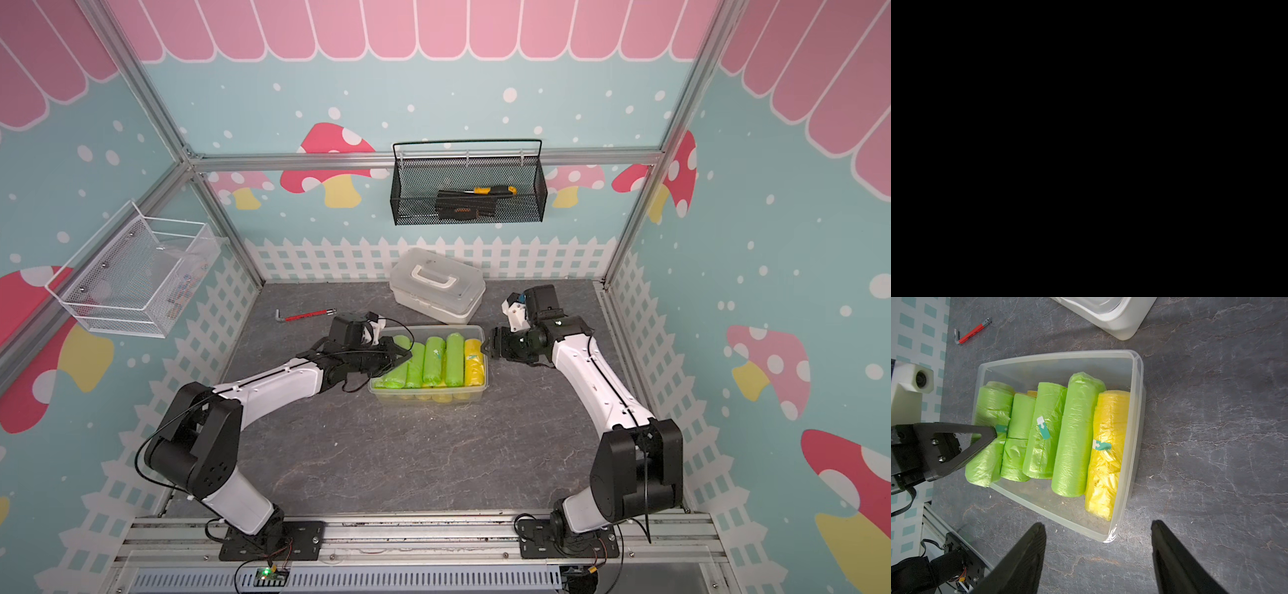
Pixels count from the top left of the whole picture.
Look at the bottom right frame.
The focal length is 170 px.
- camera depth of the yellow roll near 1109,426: 18.1 cm
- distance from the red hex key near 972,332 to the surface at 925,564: 57.4 cm
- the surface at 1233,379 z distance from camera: 19.5 cm
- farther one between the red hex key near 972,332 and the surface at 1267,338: The red hex key near 972,332
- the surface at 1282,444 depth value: 17.5 cm
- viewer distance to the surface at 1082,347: 30.7 cm
